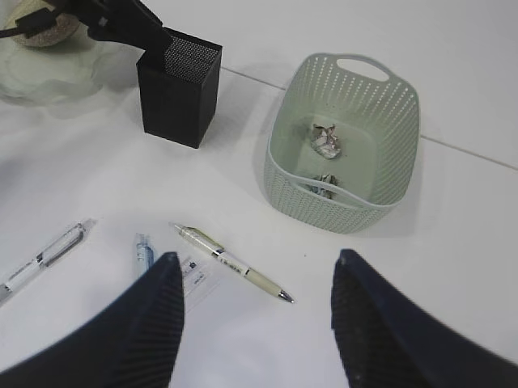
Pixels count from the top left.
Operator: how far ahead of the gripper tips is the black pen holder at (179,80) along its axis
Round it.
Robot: Around 13 inches forward.
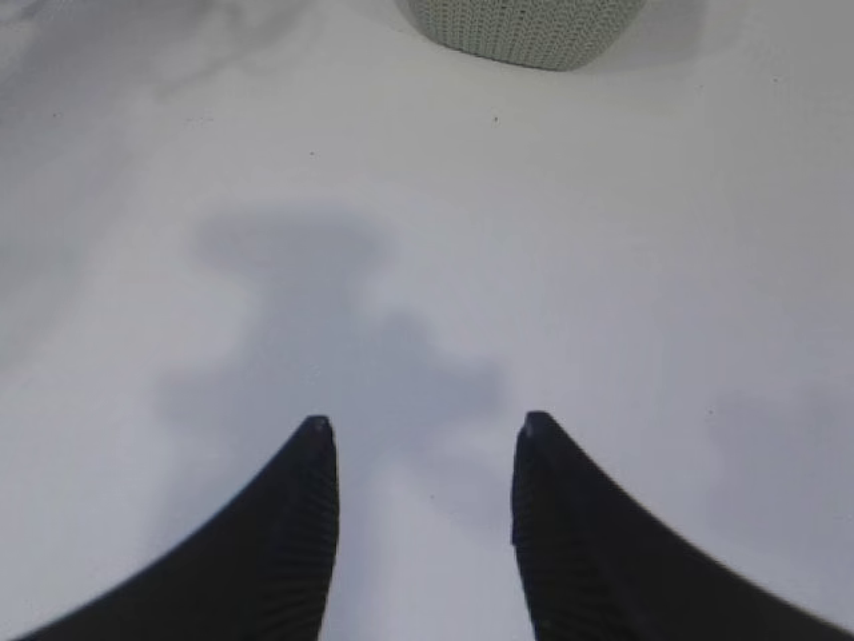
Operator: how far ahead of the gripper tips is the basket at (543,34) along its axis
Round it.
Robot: Around 11 inches forward.
